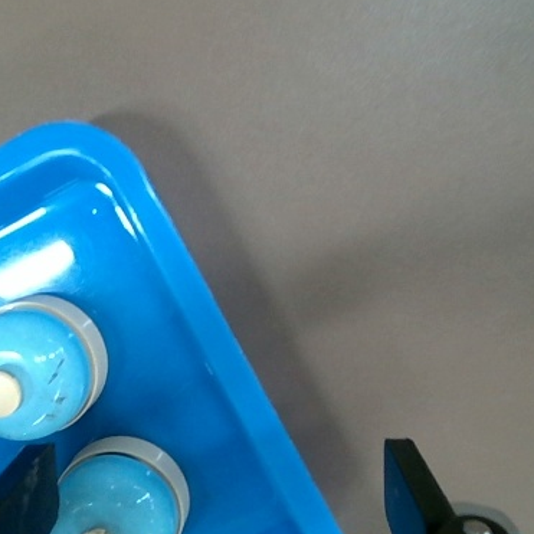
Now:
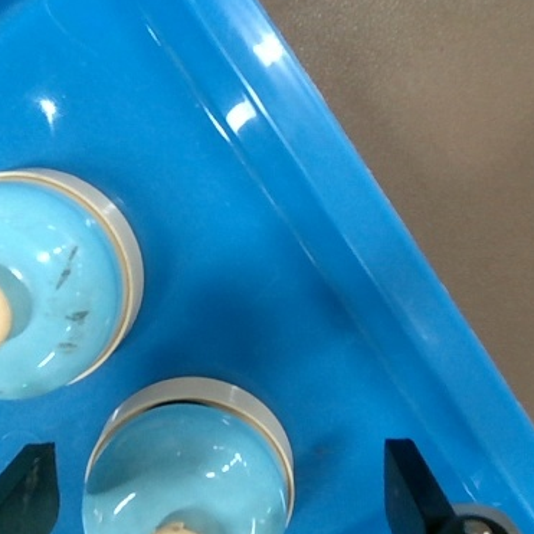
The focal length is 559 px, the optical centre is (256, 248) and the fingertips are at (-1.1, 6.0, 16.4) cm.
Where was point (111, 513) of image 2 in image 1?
[64, 517]
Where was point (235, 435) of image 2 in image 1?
[147, 481]
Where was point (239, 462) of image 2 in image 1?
[148, 498]
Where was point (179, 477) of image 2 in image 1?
[107, 502]
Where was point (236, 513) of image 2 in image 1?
[138, 529]
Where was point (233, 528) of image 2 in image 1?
out of view
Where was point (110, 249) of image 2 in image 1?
[84, 359]
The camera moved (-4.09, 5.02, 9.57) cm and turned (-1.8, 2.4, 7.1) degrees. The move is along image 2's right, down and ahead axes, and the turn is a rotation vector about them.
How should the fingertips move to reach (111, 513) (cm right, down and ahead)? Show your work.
Same point in image 1: (64, 517)
Lens distortion: small
Corrected for the turn = (64, 517) rotated by (1.8, -2.4, -7.1) degrees = (74, 522)
Disparity in x = 74 - 111 = -37 px
Pixels from centre = 74 - 256 = -182 px
Depth = (focal length × move right - pixels from centre × move ahead) / disparity = (559 × (-4.09) - (-182) × 9.57) / (-37) = (-2286.31 - (-1741.74)) / (-37) = -544.57 / (-37) = 14.7 cm
Right of the camera = (x - centre x) × depth / focal length = (111 - 256) × 14.7 / 559 = -3.8 cm
Down from the camera = (y - centre y) × depth / focal length = (513 - 248) × 14.7 / 559 = 7.0 cm
Offset = (right, down, depth) - fingertips = (-3.8, 7.0, 14.7) - (-1.1, 6.0, 16.4) = (-2.7, 1.0, -1.7) cm
Would closing now pinch that exact spot? maybe
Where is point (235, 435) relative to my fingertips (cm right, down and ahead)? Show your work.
Same point in image 1: (147, 481)
Lens distortion: small
Corrected for the turn = (147, 481) rotated by (1.8, -2.4, -7.1) degrees = (153, 475)
Disparity in x = 153 - 235 = -82 px
Pixels from centre = 153 - 256 = -103 px
Depth = (focal length × move right - pixels from centre × move ahead) / disparity = (559 × (-4.09) - (-103) × 9.57) / (-82) = (-2286.31 - (-985.71)) / (-82) = -1300.6 / (-82) = 15.9 cm
Right of the camera = (x - centre x) × depth / focal length = (235 - 256) × 15.9 / 559 = -0.6 cm
Down from the camera = (y - centre y) × depth / focal length = (435 - 248) × 15.9 / 559 = 5.3 cm
Offset = (right, down, depth) - fingertips = (-0.6, 5.3, 15.9) - (-1.1, 6.0, 16.4) = (0.5, -0.7, -0.5) cm
Would closing now pinch that exact spot? yes
